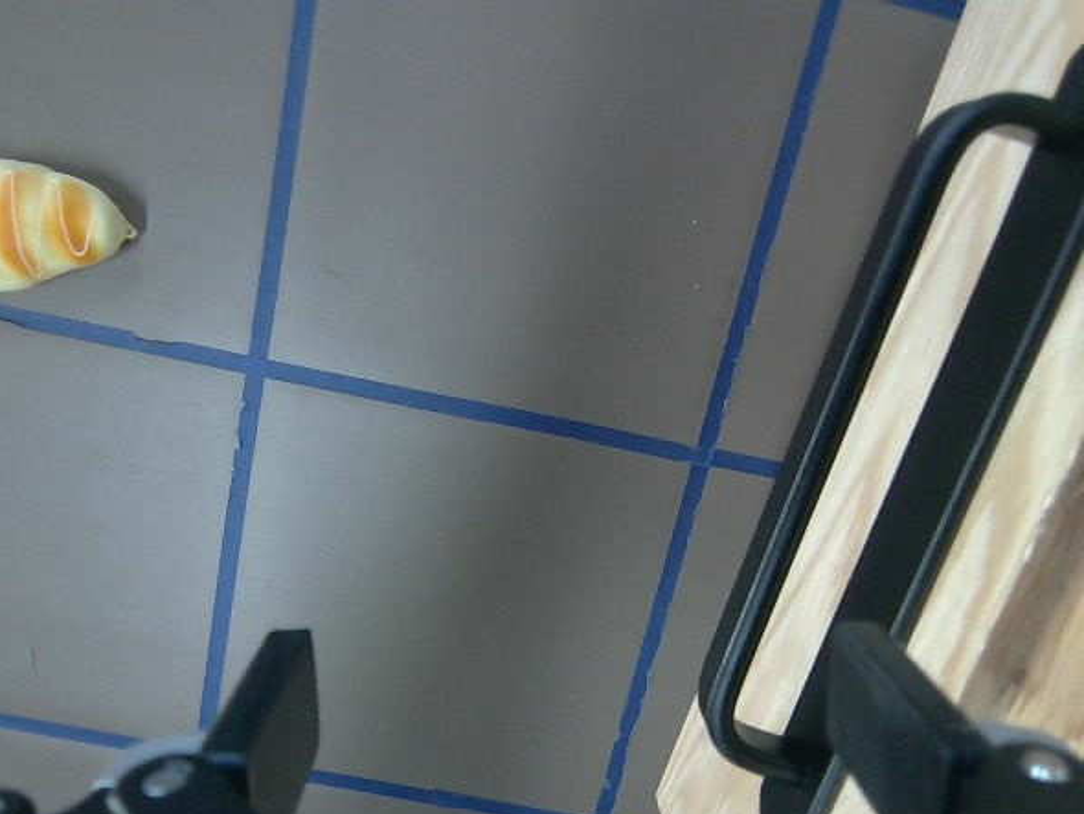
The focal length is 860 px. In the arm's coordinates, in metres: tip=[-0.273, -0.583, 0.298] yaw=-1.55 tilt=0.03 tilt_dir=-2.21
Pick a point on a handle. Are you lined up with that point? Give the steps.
Handle: pixel (1024, 276)
Where the gripper would land: (532, 385)
Error right in the image ≈ 0.110 m
Error up in the image ≈ 0.064 m
Image right, in the arm's axes = (cos(yaw), sin(yaw)) = (cos(-1.55), sin(-1.55)) = (0.021, -1.000)
Image up, in the arm's axes = (-sin(yaw), cos(yaw)) = (1.000, 0.021)
Move = error right · image right + error up · image up = 0.110 · (0.021, -1.000) + 0.064 · (1.000, 0.021) = (0.066, -0.109) m
Target = tip + move = (-0.273, -0.583) + (0.066, -0.109) = (-0.207, -0.692) m
Length of the move = √(0.066² + (-0.109)²) = 0.127 m
Lined up (within 0.02 m)? 0.127 ≥ 0.02, so no
